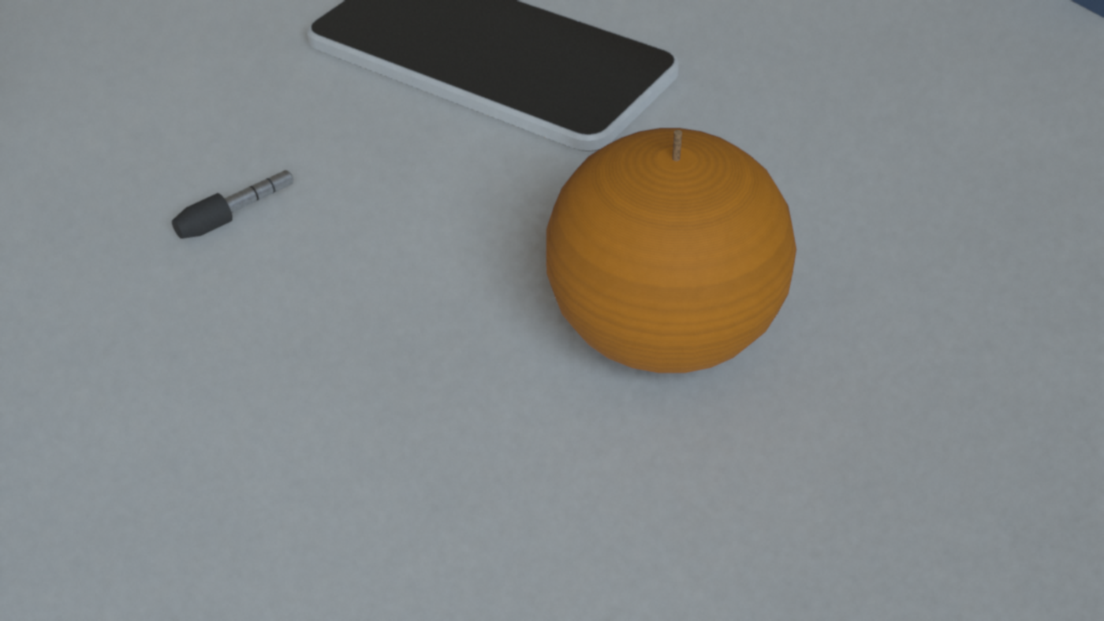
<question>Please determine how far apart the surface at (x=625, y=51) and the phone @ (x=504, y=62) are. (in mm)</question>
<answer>54 mm.</answer>
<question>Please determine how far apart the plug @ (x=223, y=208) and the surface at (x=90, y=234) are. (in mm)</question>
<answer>53 mm.</answer>
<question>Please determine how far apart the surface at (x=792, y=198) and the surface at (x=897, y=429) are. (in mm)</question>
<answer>123 mm.</answer>
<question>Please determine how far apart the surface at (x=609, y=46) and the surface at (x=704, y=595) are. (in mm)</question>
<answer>285 mm.</answer>
